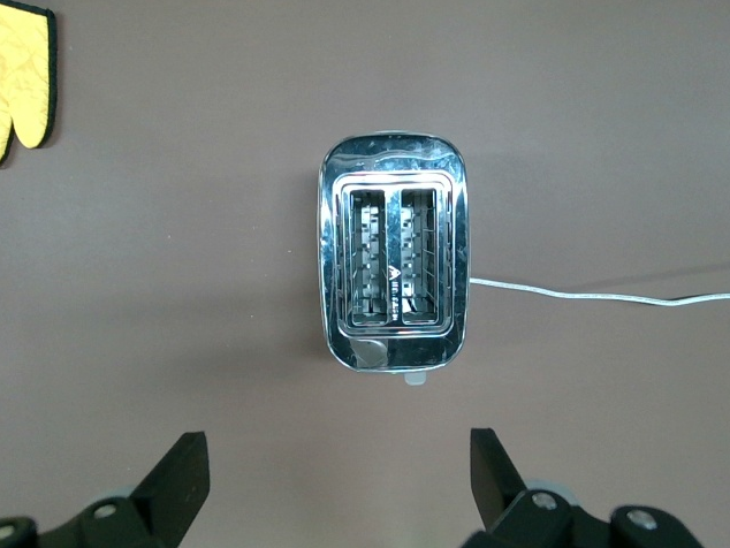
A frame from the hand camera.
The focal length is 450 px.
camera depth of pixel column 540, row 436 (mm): 667
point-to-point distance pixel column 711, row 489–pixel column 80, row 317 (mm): 986
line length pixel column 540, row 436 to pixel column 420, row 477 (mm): 192
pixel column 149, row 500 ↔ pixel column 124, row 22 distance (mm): 690
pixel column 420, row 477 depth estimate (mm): 677
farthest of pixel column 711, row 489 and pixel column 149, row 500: pixel column 711, row 489
